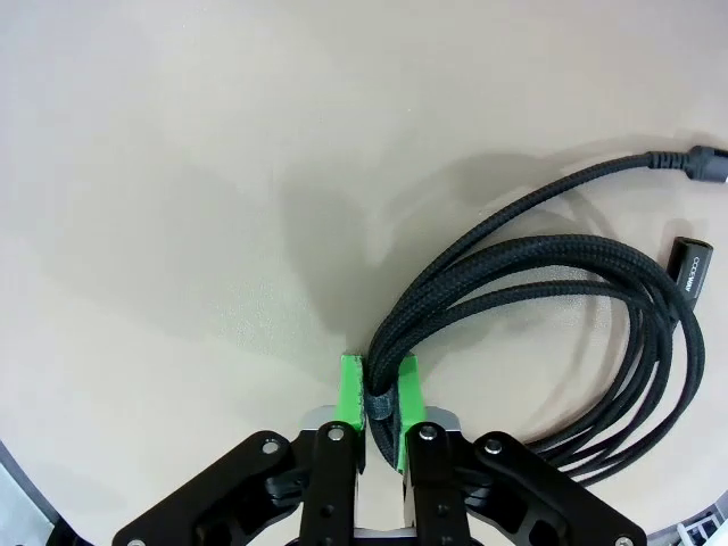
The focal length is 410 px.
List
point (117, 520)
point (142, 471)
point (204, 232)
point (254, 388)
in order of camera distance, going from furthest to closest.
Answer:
point (117, 520) → point (142, 471) → point (254, 388) → point (204, 232)

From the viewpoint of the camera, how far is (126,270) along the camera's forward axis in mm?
140

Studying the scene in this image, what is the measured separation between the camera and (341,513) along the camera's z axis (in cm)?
7.6

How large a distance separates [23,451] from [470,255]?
12.43 inches

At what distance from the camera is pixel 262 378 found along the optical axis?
161 millimetres

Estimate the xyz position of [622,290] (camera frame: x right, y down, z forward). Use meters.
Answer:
(0.091, 0.003, 0.127)

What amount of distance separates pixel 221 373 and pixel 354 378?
0.211ft

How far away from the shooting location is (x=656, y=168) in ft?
0.36

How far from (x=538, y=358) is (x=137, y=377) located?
0.17 meters

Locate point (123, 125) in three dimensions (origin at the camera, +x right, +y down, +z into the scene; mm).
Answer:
(-81, -52, 117)

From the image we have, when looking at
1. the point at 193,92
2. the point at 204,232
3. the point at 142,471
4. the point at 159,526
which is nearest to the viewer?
the point at 159,526

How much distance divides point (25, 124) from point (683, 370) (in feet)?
1.01

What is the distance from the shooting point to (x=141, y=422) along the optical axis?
0.18 meters

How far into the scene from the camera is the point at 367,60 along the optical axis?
109 millimetres

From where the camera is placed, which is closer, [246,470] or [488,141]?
[246,470]

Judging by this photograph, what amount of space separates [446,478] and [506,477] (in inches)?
0.65

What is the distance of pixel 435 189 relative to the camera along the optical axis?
12.6 centimetres

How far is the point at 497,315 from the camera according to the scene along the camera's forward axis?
14.6cm

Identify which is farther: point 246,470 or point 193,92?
point 193,92

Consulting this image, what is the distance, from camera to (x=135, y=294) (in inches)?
5.71

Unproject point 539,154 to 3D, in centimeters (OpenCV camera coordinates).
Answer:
(5.5, -4.0, 12.0)

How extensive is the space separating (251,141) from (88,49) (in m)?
0.07

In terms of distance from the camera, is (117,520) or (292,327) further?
(117,520)
